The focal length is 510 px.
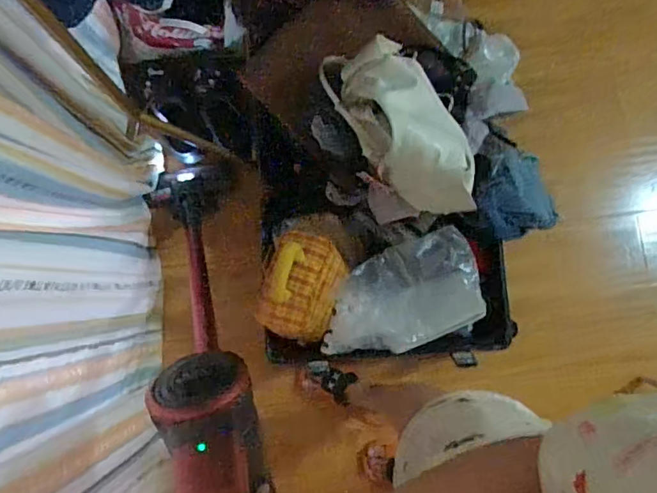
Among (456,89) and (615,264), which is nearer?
(456,89)

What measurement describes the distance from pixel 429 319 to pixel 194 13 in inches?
33.82

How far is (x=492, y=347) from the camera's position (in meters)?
1.150

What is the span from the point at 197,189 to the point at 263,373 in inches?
19.17

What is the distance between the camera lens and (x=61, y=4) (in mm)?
869

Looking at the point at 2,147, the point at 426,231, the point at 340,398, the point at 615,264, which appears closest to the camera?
the point at 2,147

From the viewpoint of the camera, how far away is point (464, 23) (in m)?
1.177

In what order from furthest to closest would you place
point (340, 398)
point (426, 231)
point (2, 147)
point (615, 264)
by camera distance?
point (615, 264) → point (340, 398) → point (426, 231) → point (2, 147)

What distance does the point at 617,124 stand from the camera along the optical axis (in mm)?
1453

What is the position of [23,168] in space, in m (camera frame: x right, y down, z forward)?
(-0.447, -0.114, 0.746)

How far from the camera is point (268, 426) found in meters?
1.279

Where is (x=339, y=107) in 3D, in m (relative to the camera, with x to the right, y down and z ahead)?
(0.023, -0.290, 1.065)

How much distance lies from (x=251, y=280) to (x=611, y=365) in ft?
3.018

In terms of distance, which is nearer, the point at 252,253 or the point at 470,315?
the point at 470,315

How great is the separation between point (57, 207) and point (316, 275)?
1.672ft

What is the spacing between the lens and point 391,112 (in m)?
0.907

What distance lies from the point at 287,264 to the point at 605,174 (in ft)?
3.427

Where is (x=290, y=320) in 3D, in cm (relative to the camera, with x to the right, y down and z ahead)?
(-8.1, 16.0, 109.1)

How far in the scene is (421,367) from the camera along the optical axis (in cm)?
118.2

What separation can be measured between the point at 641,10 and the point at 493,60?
54.8 cm

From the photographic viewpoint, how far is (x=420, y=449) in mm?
617

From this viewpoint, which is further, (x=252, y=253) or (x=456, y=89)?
(x=252, y=253)

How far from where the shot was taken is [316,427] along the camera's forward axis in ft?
4.095
